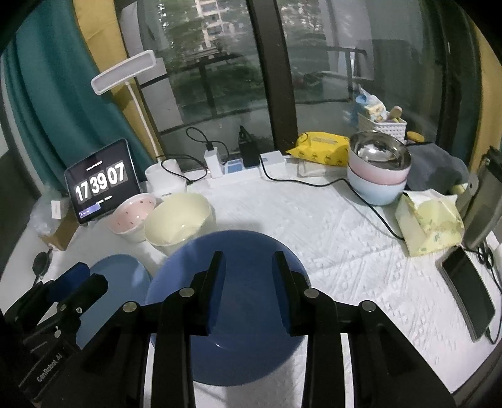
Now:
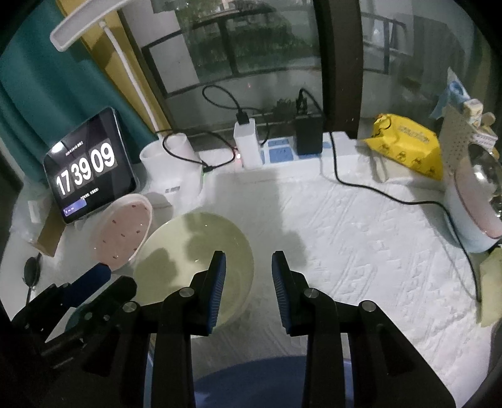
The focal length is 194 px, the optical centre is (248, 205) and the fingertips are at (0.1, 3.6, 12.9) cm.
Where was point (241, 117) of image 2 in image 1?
[208, 146]
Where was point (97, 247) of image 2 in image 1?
[113, 228]
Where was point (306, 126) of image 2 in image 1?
[247, 148]
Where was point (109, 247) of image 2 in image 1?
[121, 228]
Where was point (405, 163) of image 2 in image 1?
[320, 161]
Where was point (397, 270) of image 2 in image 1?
[311, 222]
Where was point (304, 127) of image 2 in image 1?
[245, 148]
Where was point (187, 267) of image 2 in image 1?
[176, 229]
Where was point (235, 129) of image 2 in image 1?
[205, 153]
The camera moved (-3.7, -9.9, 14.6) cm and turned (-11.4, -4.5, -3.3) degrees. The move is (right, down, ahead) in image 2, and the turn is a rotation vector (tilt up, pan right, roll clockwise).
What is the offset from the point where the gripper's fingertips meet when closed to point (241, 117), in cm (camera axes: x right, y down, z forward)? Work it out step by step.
Match in image 1: (208, 146)
Lens distortion: small
With the camera's turn undone = (208, 146) rotated by (11.4, 4.5, 3.3) degrees = (226, 100)
Parallax in y = 100 - 117 = -17 px
Pixels from centre = 100 - 205 = -105 px
Depth = (focal length × move down - pixels from centre × move ahead) / parallax = (194 × (-9.9) - (-105) × 14.6) / (-17) = (-1920.6 - (-1533)) / (-17) = -387.6 / (-17) = 22.8 cm
Right of the camera ≈ -0.9 cm
Down from the camera ≈ -11.2 cm
From the fingertips = (right, down, depth) - fingertips = (-0.9, -11.2, 22.8) - (0.1, 3.6, 12.9) = (-1.0, -14.8, 9.9) cm
Between the fingers? no
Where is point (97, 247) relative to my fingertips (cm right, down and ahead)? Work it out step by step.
Match in image 1: (113, 228)
Lens distortion: too large to triangulate
Estimated depth ≈ 20.9 cm
Right of the camera ≈ -21.5 cm
Down from the camera ≈ 6.0 cm
From the fingertips = (right, down, depth) - fingertips = (-21.5, 6.0, 20.9) - (0.1, 3.6, 12.9) = (-21.6, 2.4, 8.0) cm
Between the fingers? no
